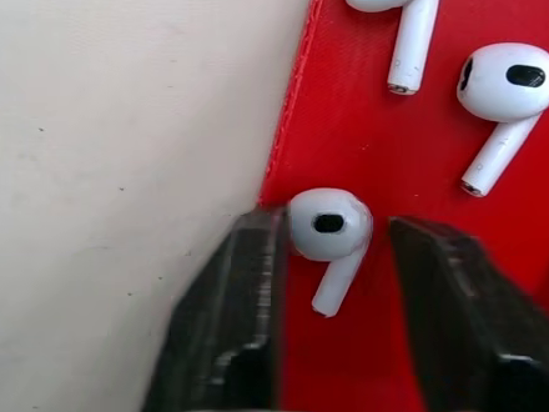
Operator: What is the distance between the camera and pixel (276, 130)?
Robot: It's about 10.2 cm away.
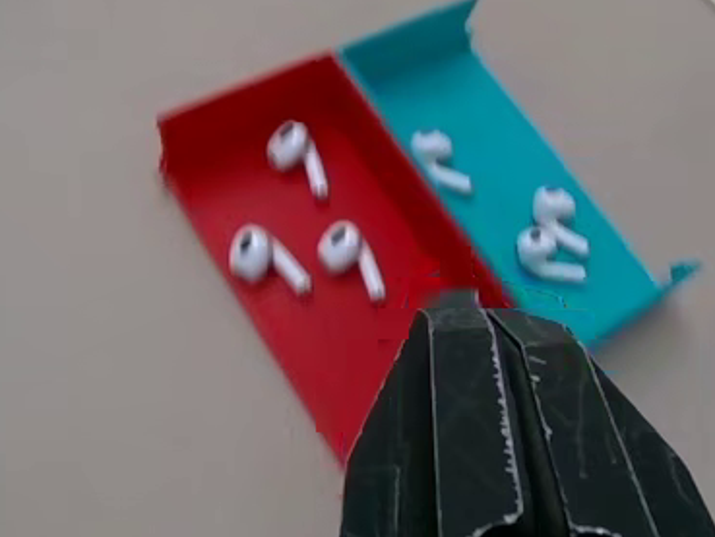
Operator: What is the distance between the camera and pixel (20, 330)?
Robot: It's about 26.3 cm away.
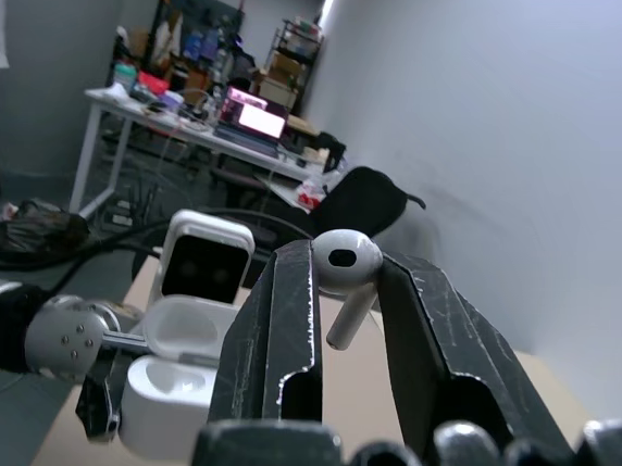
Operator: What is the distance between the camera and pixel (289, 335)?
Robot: It's about 6.3 cm away.
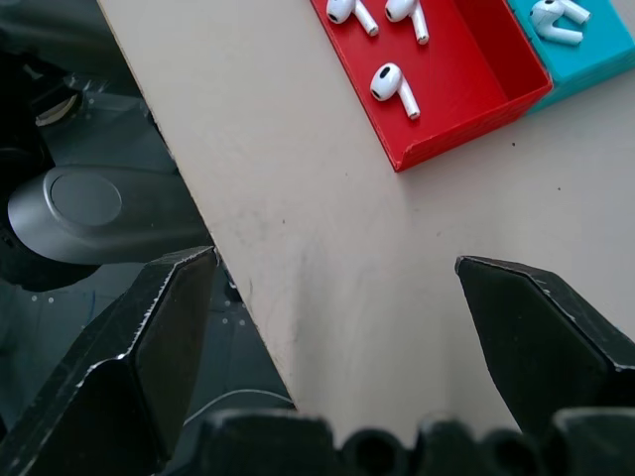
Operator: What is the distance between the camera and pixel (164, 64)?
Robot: It's about 21.3 cm away.
